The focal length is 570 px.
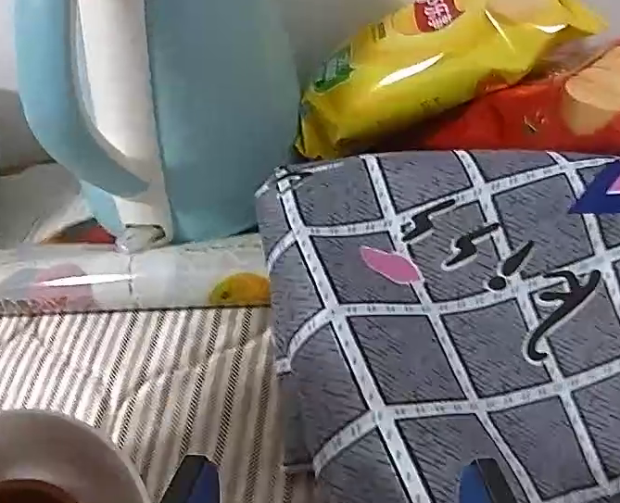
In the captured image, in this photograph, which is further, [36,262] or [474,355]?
[36,262]

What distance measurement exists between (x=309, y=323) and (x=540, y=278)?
0.314 ft

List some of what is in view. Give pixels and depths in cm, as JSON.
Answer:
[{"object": "folded grey checked cloth", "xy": [570, 334], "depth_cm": 20.4}, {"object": "white plate", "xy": [60, 446], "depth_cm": 18.0}]

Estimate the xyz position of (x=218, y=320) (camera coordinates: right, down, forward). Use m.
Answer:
(-0.047, 0.035, 0.287)

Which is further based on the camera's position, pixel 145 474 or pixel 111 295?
pixel 111 295

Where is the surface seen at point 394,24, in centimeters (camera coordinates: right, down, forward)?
(5.2, -14.6, 34.2)

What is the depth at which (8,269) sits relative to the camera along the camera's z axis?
303 millimetres

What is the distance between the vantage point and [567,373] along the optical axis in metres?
0.196

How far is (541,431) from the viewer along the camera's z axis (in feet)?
0.590

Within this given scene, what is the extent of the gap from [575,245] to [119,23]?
0.227 m

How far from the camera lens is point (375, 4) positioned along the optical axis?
0.384 meters

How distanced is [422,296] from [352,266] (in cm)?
2.9

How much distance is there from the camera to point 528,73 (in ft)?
0.939

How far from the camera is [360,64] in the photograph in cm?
32.2

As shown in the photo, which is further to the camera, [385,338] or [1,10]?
[1,10]

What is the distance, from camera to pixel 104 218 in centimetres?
33.5

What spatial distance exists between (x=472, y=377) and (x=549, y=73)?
7.35 inches

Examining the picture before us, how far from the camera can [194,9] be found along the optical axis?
0.850 feet
